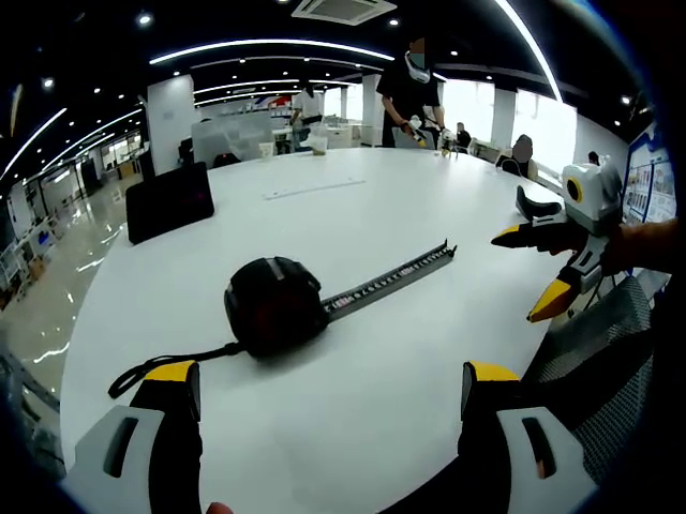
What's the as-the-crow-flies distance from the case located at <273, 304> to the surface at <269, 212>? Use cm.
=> approx 33.9 centimeters
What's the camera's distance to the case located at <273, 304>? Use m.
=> Its depth is about 0.164 meters.
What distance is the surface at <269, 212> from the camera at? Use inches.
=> The surface at <269, 212> sits about 18.1 inches away.
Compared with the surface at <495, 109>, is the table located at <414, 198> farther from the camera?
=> no
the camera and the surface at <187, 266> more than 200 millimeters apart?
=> yes
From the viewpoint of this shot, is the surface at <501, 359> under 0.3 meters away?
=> yes
